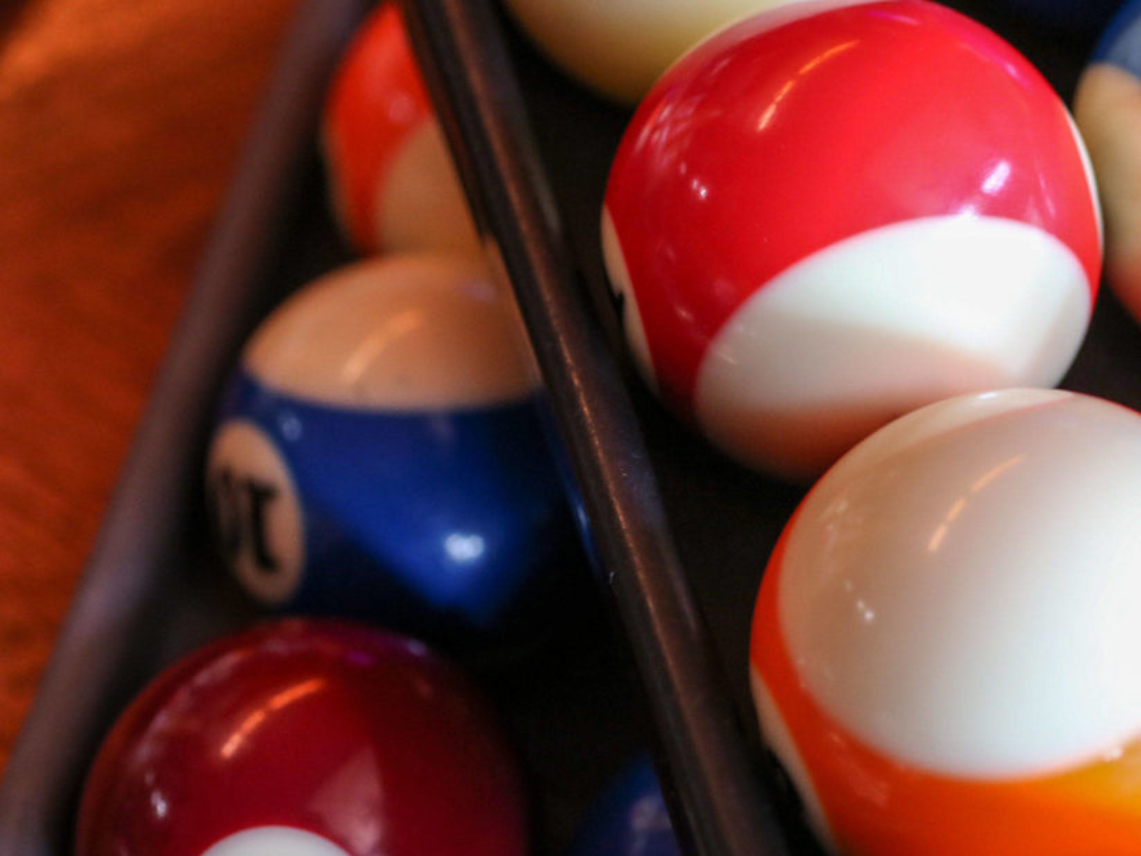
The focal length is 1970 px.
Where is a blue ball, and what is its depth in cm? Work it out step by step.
Pixel: (392, 455)
Edge pixels: (330, 276), (457, 628)
Size in pixels = √((457 - 330)² + (628 - 276)²) = 374 px
Actual size ≈ 5.5 cm
Depth = focal length · actual size / size in pixels = 1970 · 5.5 / 374 = 29.0 cm
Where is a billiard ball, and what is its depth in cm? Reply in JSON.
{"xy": [1022, 657], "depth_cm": 20.6}
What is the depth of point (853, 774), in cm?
21.3
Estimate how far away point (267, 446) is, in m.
0.291
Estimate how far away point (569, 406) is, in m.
0.239
